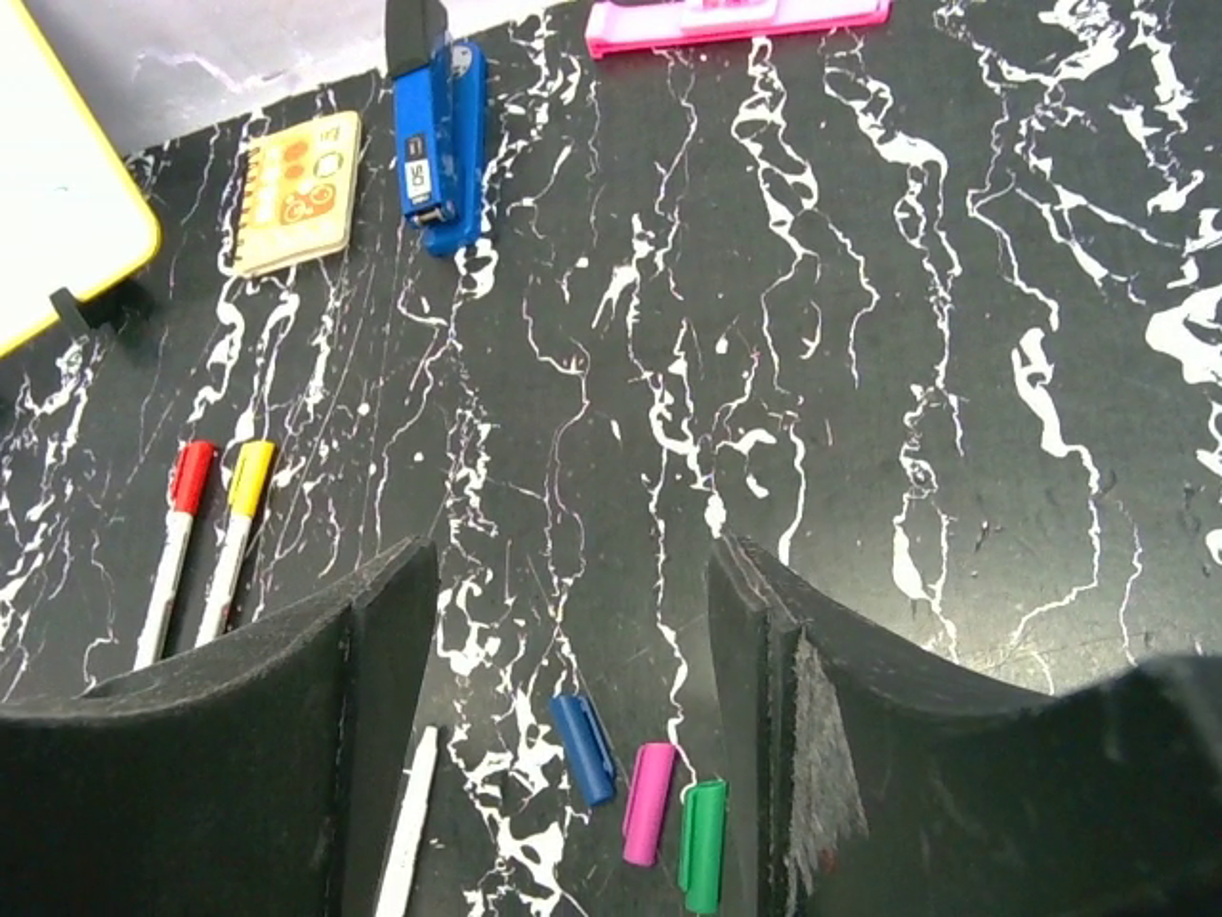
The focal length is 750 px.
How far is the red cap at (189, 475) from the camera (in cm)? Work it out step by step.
Real size ≈ 3.9 cm
Endpoints: (178, 511), (200, 442)
Apparent size = √((200 − 178)² + (511 − 442)²) = 72 px
Depth = focal length × real size ÷ apparent size = 750 × 3.9 ÷ 72 = 40.6 cm
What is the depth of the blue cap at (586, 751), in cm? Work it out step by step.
Real size ≈ 4.0 cm
Endpoints: (568, 696), (603, 802)
Apparent size = √((603 − 568)² + (802 − 696)²) = 112 px
Depth = focal length × real size ÷ apparent size = 750 × 4.0 ÷ 112 = 26.8 cm
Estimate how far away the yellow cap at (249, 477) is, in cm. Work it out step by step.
Real size ≈ 3.8 cm
Endpoints: (239, 512), (260, 442)
Apparent size = √((260 − 239)² + (512 − 442)²) = 73 px
Depth = focal length × real size ÷ apparent size = 750 × 3.8 ÷ 73 = 39.0 cm
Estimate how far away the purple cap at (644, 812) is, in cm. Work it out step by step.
Real size ≈ 4.1 cm
Endpoints: (635, 865), (658, 744)
Apparent size = √((658 − 635)² + (865 − 744)²) = 123 px
Depth = focal length × real size ÷ apparent size = 750 × 4.1 ÷ 123 = 25.0 cm
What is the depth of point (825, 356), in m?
0.31
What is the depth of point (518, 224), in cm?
39.9
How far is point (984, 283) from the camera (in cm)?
30.1
